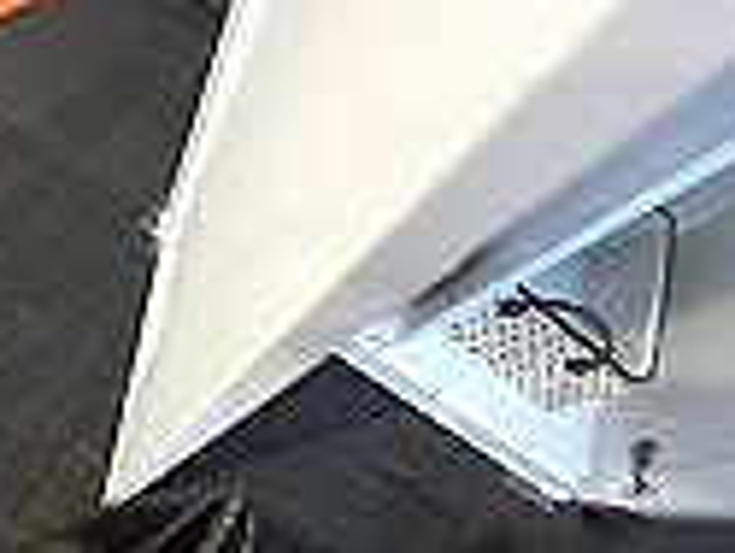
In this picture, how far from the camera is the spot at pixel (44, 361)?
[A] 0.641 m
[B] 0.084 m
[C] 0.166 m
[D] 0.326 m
[A]
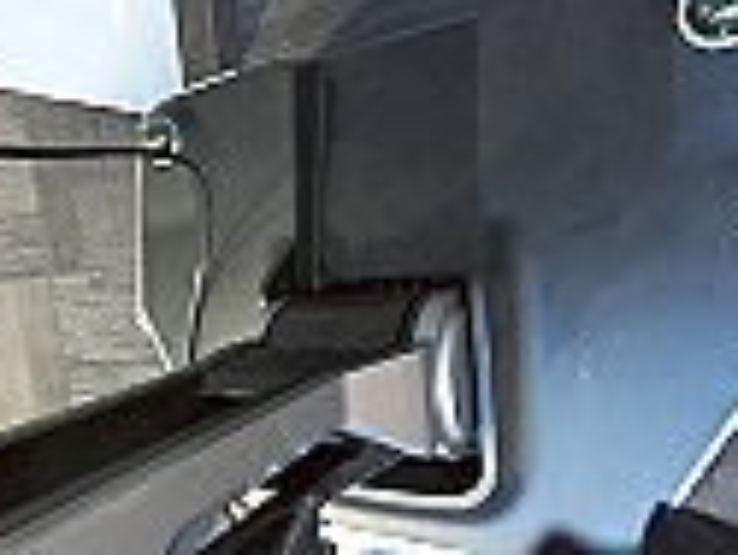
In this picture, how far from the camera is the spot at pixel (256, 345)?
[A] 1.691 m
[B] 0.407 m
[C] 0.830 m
[B]
